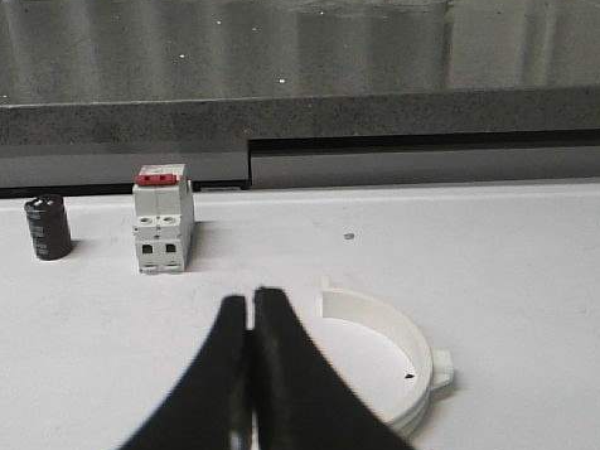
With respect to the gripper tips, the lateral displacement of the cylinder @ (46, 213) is 16.3 cm to the left.
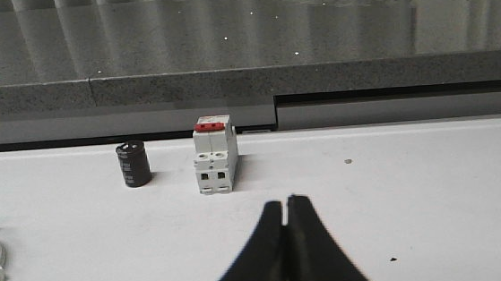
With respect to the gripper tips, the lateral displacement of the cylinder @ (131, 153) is 17.1 cm to the left.
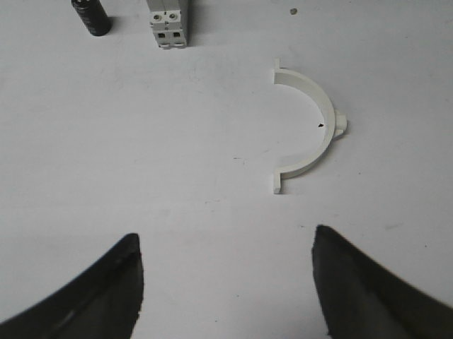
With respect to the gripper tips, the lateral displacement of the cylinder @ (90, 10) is 16.0 cm to the left.
